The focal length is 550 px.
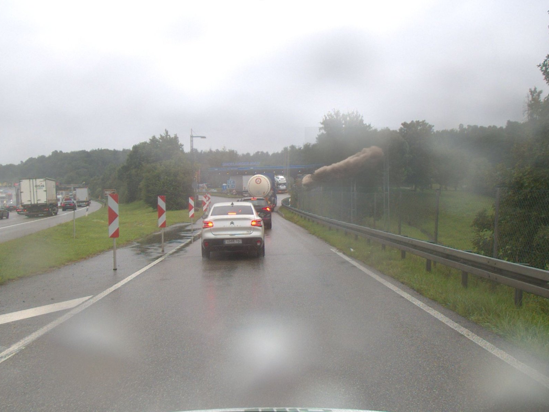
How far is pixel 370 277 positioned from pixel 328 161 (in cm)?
2339

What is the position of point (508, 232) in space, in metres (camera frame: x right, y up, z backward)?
(4.52, -0.48, -10.86)

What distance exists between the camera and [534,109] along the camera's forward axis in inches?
425

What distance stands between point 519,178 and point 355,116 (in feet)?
153

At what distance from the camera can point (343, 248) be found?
17728mm

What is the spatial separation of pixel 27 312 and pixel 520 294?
7.16 meters

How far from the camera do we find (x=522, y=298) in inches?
304

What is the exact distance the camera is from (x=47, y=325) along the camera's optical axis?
23.3ft

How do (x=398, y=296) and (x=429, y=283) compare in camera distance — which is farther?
(x=429, y=283)

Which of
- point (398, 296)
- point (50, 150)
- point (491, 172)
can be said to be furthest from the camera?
point (491, 172)

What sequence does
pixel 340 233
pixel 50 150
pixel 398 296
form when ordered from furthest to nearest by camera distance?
pixel 340 233 > pixel 398 296 > pixel 50 150

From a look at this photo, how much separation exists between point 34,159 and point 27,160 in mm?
100

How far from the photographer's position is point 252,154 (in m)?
49.8

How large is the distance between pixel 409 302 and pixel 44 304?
553cm

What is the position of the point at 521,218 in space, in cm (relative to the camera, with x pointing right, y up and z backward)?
(412, -19, -938)

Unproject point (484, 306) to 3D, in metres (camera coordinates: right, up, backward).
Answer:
(3.00, -1.36, -8.02)

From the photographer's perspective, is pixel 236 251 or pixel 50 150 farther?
pixel 236 251

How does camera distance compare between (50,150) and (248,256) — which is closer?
(50,150)

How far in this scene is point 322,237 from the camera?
903 inches

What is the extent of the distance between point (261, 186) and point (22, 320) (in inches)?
1647

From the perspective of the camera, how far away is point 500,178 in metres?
9.99

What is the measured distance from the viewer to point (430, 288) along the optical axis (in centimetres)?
976

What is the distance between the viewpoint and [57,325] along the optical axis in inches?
283
